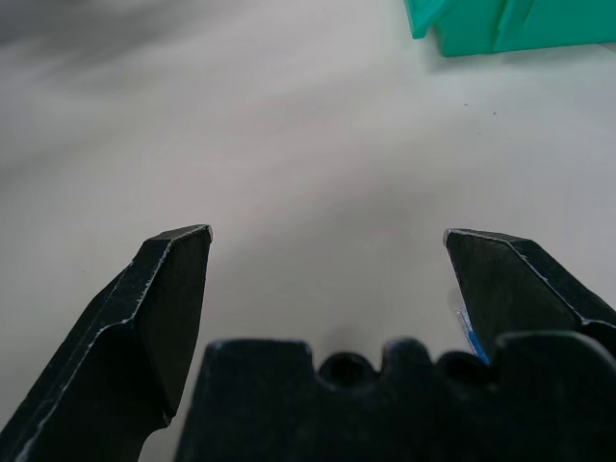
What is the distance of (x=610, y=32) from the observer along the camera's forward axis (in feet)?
0.699

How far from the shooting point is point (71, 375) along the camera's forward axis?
2.08 inches

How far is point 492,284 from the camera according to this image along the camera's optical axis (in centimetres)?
7.9

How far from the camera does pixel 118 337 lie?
58 mm

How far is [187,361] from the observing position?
7.6cm

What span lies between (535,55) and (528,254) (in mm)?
215

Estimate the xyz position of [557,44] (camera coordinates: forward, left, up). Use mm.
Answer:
(221, -151, 108)

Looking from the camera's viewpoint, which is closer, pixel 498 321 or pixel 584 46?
pixel 498 321

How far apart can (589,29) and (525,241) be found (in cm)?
21.2

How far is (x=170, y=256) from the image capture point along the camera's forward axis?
2.85 inches

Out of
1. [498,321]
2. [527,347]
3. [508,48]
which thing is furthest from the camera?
[508,48]

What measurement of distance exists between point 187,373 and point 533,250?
72 millimetres

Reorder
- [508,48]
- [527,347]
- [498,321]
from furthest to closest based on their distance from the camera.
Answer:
[508,48] > [498,321] > [527,347]

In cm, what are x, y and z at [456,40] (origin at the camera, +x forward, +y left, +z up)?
(21.7, -9.0, 10.8)

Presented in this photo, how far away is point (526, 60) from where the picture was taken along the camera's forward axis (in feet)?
0.747

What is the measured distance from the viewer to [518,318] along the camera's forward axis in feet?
0.230

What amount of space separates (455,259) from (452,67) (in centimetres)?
18.4

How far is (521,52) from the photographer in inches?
9.06

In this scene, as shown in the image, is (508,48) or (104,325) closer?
(104,325)

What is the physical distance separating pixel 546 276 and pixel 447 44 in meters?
0.196

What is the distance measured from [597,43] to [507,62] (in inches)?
1.94

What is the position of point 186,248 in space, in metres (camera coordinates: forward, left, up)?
(0.082, 0.024, -0.004)

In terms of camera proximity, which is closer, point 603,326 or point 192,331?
point 603,326
